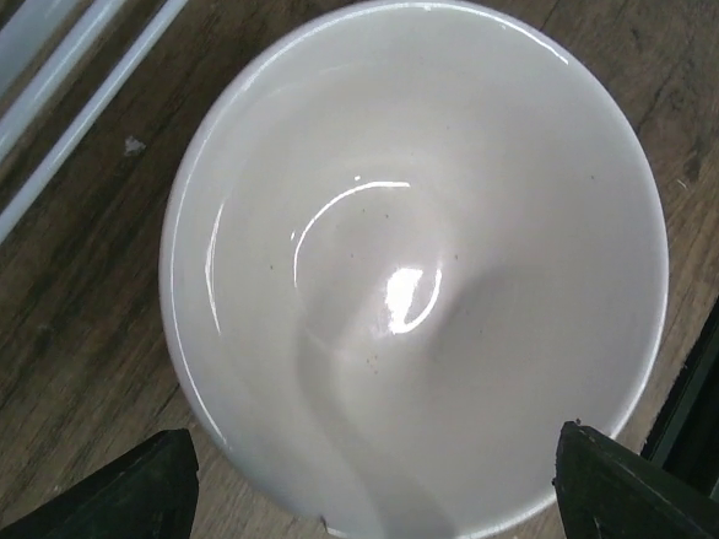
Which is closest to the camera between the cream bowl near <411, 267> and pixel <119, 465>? pixel <119, 465>
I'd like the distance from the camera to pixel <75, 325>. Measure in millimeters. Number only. 139
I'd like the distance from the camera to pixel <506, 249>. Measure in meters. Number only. 0.150
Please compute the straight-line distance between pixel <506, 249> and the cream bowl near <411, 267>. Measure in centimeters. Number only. 3.1
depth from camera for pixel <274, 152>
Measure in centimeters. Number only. 11.4
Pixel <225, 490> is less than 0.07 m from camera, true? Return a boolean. false
